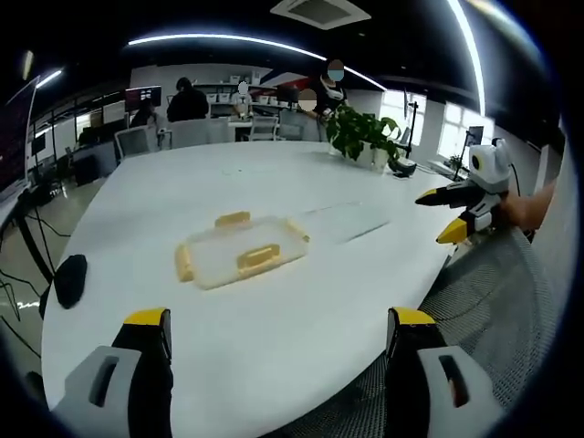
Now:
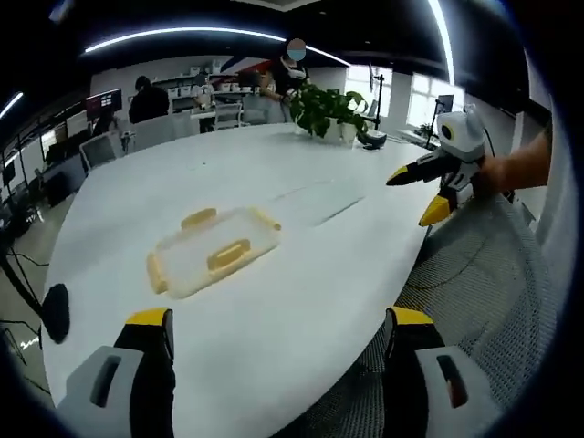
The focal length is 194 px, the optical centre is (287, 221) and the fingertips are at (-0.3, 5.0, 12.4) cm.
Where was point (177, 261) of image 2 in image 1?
[207, 255]
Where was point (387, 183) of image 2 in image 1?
[415, 202]
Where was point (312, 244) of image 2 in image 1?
[337, 258]
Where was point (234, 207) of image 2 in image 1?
[268, 215]
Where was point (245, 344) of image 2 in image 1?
[261, 343]
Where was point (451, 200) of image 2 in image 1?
[469, 223]
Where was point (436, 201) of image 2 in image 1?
[456, 222]
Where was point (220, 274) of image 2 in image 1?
[248, 272]
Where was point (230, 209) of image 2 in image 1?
[263, 216]
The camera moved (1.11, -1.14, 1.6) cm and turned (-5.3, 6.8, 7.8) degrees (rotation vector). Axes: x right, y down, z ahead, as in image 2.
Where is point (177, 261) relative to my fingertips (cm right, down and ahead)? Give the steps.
Same point in image 1: (207, 255)
Lens distortion: too large to triangulate
Estimated depth ≈ 23.0 cm
Right of the camera ≈ -15.1 cm
Down from the camera ≈ 5.5 cm
Offset = (right, down, depth) − fingertips = (-15.1, 5.5, 23.0) − (-0.3, 5.0, 12.4) = (-14.8, 0.5, 10.6) cm
Is that point where the fingertips would close? no
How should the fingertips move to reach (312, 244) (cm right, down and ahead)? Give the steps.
Same point in image 1: (337, 258)
Lens distortion: too large to triangulate
Estimated depth ≈ 28.1 cm
Right of the camera = (x − centre x) × depth ÷ focal length = (312 − 287) × 28.1 ÷ 194 = 3.6 cm
Down from the camera = (y − centre y) × depth ÷ focal length = (244 − 221) × 28.1 ÷ 194 = 3.3 cm
Offset = (right, down, depth) − fingertips = (3.6, 3.3, 28.1) − (-0.3, 5.0, 12.4) = (3.9, -1.7, 15.7) cm
Is that point where the fingertips would close? no
